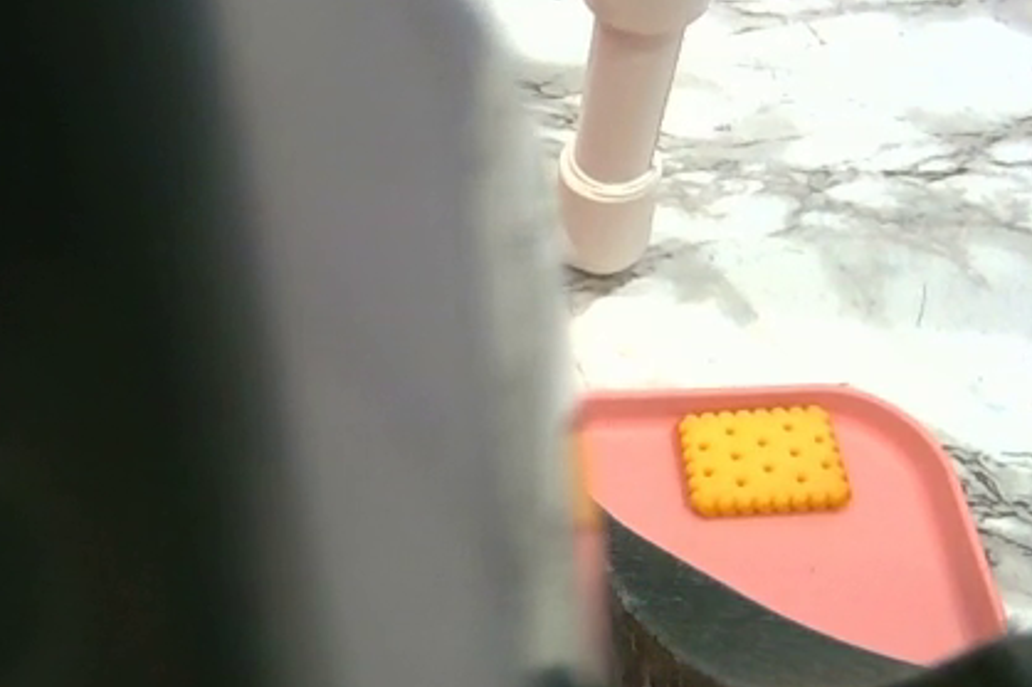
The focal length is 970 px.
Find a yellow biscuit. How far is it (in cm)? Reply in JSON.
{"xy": [751, 460], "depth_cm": 29.4}
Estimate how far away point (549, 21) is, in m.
0.430
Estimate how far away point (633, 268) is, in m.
0.351
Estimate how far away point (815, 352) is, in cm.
32.5
